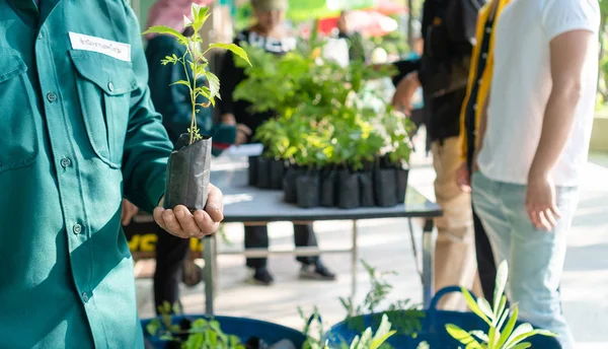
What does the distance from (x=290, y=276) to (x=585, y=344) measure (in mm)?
2492

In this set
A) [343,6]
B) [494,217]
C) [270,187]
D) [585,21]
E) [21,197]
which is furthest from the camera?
[343,6]

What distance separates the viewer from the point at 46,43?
120cm

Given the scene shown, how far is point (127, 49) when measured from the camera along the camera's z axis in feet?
4.45

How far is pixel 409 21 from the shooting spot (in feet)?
33.3

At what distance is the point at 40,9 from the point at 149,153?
0.32 metres

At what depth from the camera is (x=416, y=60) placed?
3.44m

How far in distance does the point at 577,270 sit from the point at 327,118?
1.22m

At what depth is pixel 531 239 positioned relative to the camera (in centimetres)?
192

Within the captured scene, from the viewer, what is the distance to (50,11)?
3.97 feet

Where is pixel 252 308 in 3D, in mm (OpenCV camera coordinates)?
(-273, 717, 3799)

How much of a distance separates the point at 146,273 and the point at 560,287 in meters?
2.75

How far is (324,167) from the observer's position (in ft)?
8.57

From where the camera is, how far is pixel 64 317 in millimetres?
1187

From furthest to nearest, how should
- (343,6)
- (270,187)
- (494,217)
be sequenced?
(343,6) > (270,187) > (494,217)

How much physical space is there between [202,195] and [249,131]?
2.62m

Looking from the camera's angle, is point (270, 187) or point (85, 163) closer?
point (85, 163)

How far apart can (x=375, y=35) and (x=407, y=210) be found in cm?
939

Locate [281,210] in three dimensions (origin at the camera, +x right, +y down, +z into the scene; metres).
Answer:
(-0.08, 0.13, 2.52)

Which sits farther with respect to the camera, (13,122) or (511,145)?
(511,145)

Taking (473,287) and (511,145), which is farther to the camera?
(473,287)

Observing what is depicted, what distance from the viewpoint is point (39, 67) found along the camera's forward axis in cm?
117

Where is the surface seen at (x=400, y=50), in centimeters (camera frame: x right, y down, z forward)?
(175, -224, 1284)
